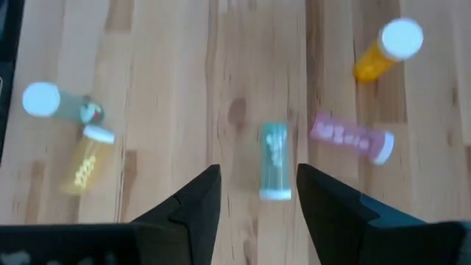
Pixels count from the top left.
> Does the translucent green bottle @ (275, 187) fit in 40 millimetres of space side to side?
Yes
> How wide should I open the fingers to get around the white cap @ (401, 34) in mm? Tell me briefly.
About 29 millimetres.
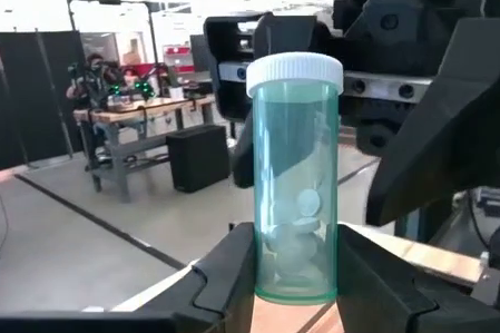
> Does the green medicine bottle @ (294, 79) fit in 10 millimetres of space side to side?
No
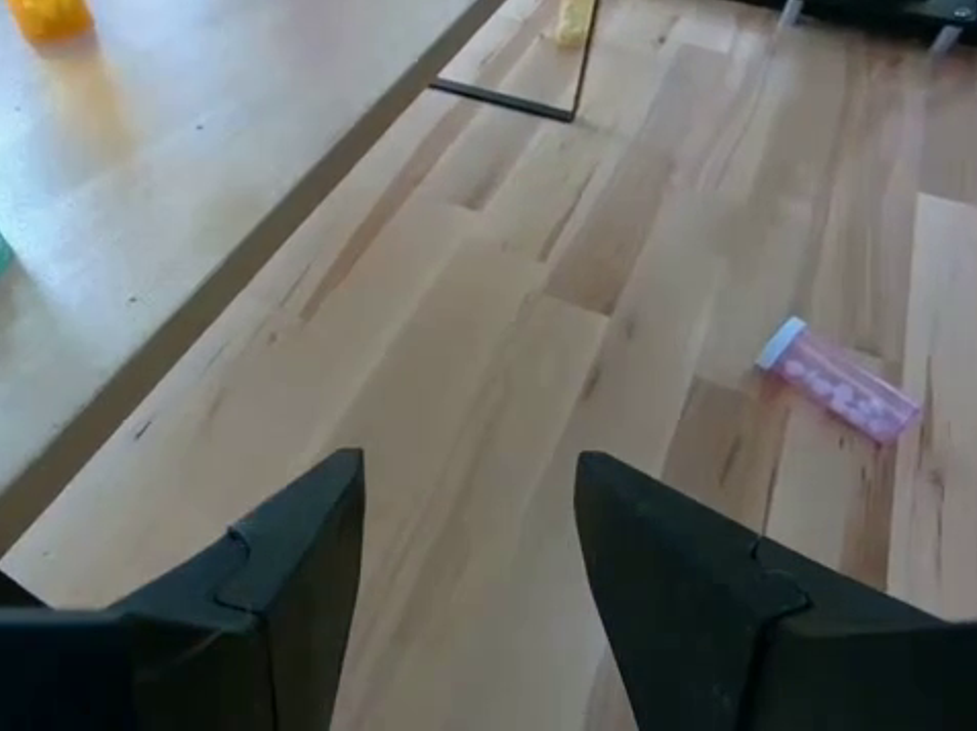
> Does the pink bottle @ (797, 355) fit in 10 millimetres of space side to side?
No
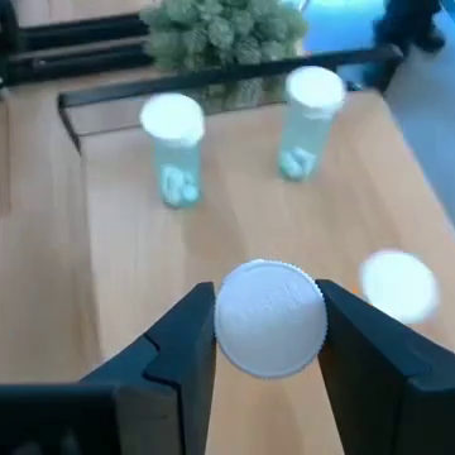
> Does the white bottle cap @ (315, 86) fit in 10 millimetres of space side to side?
No
